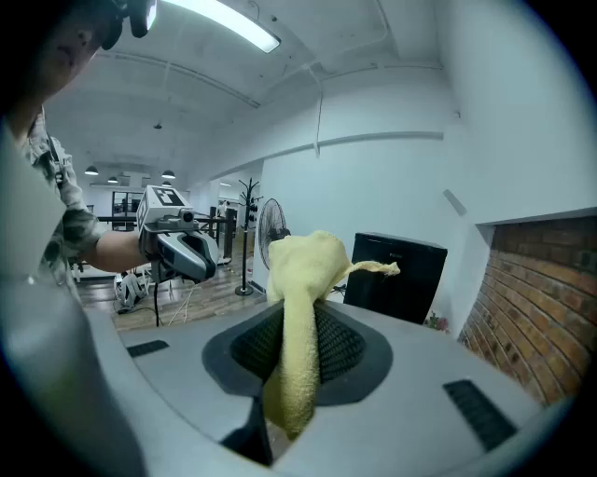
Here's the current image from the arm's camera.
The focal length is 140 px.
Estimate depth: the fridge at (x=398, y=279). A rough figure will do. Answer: Around 53 cm
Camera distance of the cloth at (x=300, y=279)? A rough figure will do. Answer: Around 10 cm
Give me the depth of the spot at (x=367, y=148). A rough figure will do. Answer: Around 117 cm
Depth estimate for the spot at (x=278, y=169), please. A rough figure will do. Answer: Around 194 cm
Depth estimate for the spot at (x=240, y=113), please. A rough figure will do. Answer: Around 257 cm
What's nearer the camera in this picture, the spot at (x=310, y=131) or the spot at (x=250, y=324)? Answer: The spot at (x=250, y=324)
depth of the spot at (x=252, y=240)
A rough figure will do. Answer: Around 298 cm
